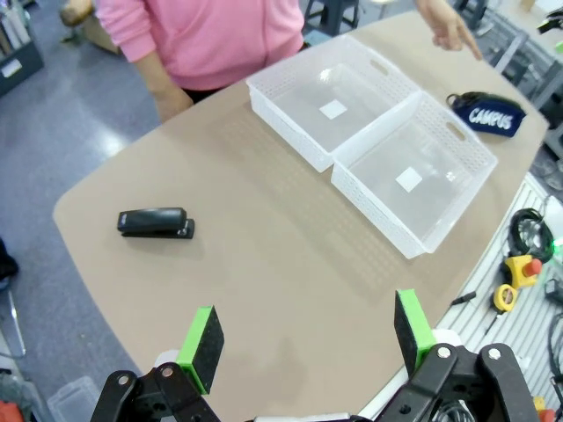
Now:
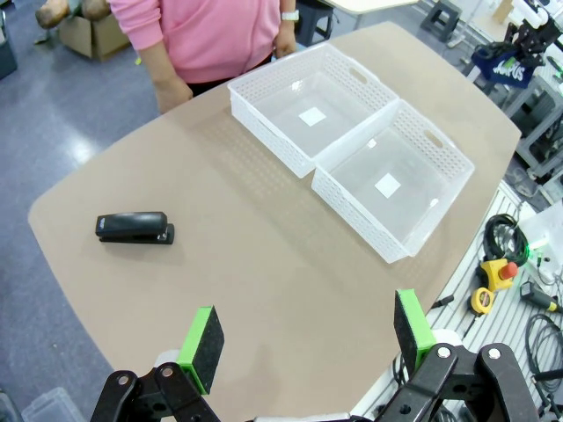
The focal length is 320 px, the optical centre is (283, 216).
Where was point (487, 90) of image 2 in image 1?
[517, 79]
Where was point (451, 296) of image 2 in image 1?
[474, 293]
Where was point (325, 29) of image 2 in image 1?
[351, 19]
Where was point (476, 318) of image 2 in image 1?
[498, 316]
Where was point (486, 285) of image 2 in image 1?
[510, 282]
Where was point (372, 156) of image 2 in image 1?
[393, 149]
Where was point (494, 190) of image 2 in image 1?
[520, 183]
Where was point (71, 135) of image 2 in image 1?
[100, 130]
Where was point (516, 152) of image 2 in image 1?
[545, 144]
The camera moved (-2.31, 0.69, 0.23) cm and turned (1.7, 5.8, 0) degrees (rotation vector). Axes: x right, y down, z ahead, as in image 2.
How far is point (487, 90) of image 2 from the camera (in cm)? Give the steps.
Match in image 1: (517, 79)
Lens distortion: too large to triangulate
Depth ≈ 219.7 cm
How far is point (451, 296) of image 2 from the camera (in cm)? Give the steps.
Match in image 1: (474, 293)
Lens distortion: too large to triangulate
Depth ≈ 65.2 cm
